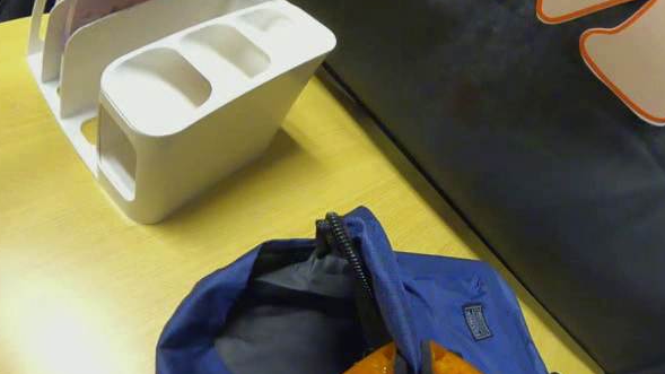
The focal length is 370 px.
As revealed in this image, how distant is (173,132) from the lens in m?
0.245

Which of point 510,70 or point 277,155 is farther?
point 277,155

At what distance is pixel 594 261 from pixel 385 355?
1.469 feet

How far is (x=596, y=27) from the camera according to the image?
0.888 ft

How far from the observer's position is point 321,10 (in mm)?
538

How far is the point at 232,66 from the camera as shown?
347 mm

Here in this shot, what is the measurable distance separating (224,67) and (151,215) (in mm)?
173

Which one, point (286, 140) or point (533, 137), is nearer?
point (533, 137)

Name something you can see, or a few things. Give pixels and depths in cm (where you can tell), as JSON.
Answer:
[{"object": "bookshelf", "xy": [192, 90], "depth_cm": 30.9}, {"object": "schoolbag", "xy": [462, 316]}, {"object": "yellow wooden table", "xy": [22, 271]}]

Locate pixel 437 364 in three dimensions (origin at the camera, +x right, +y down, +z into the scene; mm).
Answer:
(35, 76, 115)

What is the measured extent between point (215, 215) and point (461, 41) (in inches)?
15.07

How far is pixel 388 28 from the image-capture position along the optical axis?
1.519ft

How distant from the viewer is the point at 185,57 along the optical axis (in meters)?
0.297

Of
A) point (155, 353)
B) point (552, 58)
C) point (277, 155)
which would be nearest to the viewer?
point (155, 353)

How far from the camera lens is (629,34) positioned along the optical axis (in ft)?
0.809

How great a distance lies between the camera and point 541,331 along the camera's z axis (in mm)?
486

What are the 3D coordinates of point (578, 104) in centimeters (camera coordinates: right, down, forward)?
(27.9, -11.3, 33.6)

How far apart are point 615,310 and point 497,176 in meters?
0.319
